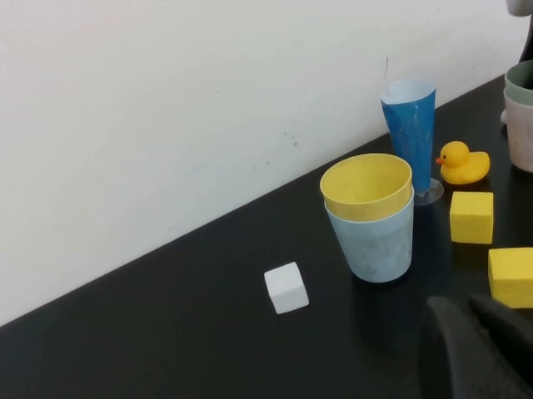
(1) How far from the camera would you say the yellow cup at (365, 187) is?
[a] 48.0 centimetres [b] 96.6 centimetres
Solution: [a]
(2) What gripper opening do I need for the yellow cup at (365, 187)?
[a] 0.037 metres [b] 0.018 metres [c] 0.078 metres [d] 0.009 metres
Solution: [c]
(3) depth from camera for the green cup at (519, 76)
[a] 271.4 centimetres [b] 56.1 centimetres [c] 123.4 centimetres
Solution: [b]
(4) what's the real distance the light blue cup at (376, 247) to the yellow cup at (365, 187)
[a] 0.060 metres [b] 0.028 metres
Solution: [a]
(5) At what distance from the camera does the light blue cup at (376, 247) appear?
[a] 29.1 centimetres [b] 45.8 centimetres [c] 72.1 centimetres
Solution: [b]
